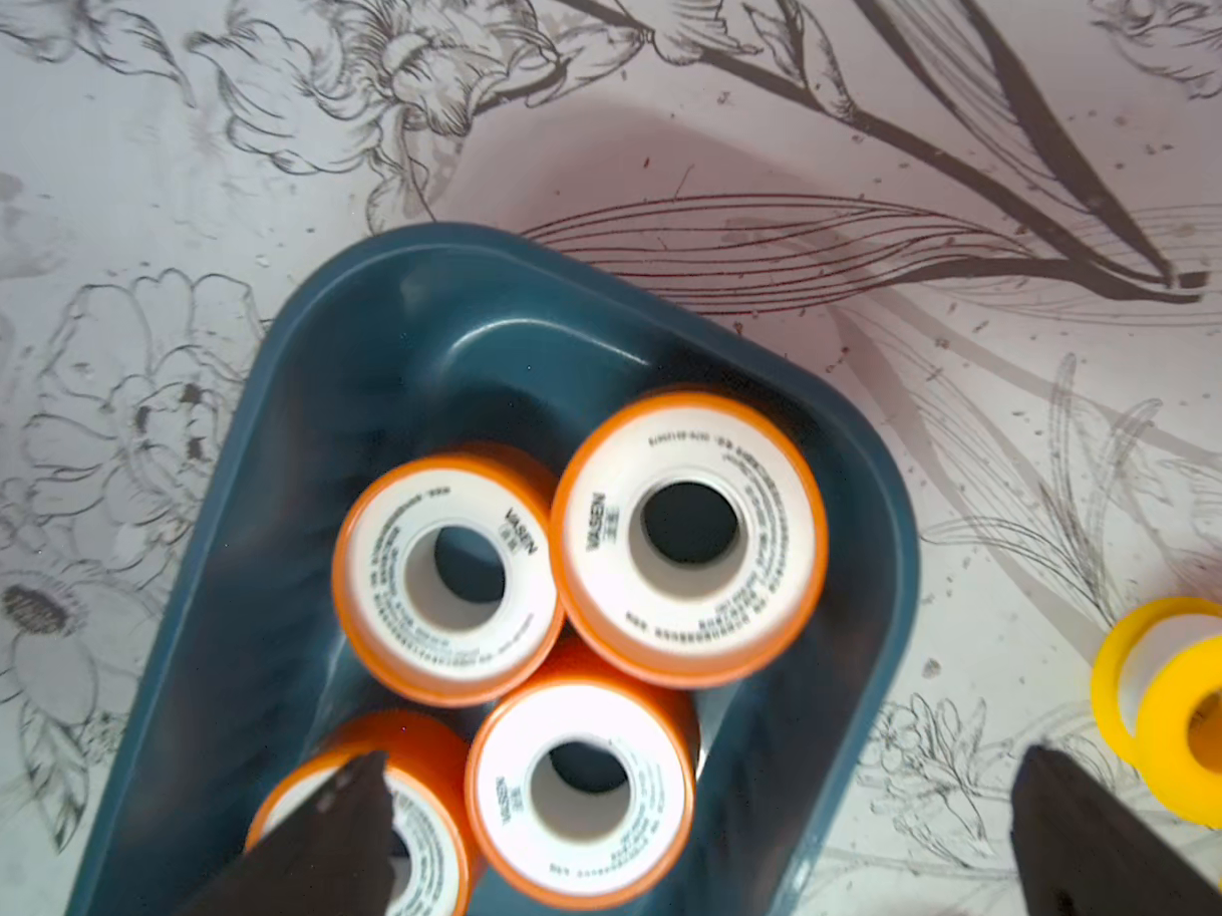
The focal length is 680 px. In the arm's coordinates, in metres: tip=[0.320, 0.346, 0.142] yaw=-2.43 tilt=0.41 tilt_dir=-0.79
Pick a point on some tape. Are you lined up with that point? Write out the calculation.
Tape: at (690, 624)
Spot straight below the gripper: (717, 601)
Error right in the image ≈ -0.007 m
Error up in the image ≈ -0.006 m
Image right, in the arm's axes = (cos(yaw), sin(yaw)) = (cos(-2.43), sin(-2.43)) = (-0.757, -0.653)
Image up, in the arm's axes = (-sin(yaw), cos(yaw)) = (0.653, -0.757)
Move = error right · image right + error up · image up = -0.007 · (-0.757, -0.653) + (-0.006) · (0.653, -0.757) = (0.001, 0.009) m
Target = tip + move = (0.320, 0.346) + (0.001, 0.009) = (0.321, 0.355) m
Distance to move = √(0.001² + 0.009²) = 0.009 m
Lined up (within 0.02 m)? 0.009 < 0.02, so yes
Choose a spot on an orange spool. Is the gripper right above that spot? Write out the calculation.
Orange spool: at (583, 845)
Spot straight below the gripper: (717, 601)
Error right in the image ≈ -0.037 m
Error up in the image ≈ -0.067 m
Image right, in the arm's axes = (cos(yaw), sin(yaw)) = (cos(-2.43), sin(-2.43)) = (-0.757, -0.653)
Image up, in the arm's axes = (-sin(yaw), cos(yaw)) = (0.653, -0.757)
Move = error right · image right + error up · image up = -0.037 · (-0.757, -0.653) + (-0.067) · (0.653, -0.757) = (-0.016, 0.075) m
Target = tip + move = (0.320, 0.346) + (-0.016, 0.075) = (0.304, 0.421) m
Distance to move = √((-0.016)² + 0.075²) = 0.077 m
Lined up (within 0.02 m)? 0.077 ≥ 0.02, so no
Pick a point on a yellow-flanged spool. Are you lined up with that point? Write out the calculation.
Yellow-flanged spool: at (1212, 699)
Spot straight below the gripper: (717, 601)
Error right in the image ≈ 0.153 m
Error up in the image ≈ -0.037 m
Image right, in the arm's axes = (cos(yaw), sin(yaw)) = (cos(-2.43), sin(-2.43)) = (-0.757, -0.653)
Image up, in the arm's axes = (-sin(yaw), cos(yaw)) = (0.653, -0.757)
Move = error right · image right + error up · image up = 0.153 · (-0.757, -0.653) + (-0.037) · (0.653, -0.757) = (-0.140, -0.072) m
Target = tip + move = (0.320, 0.346) + (-0.140, -0.072) = (0.180, 0.274) m
Distance to move = √((-0.140)² + (-0.072)²) = 0.157 m
Lined up (within 0.02 m)? 0.157 ≥ 0.02, so no
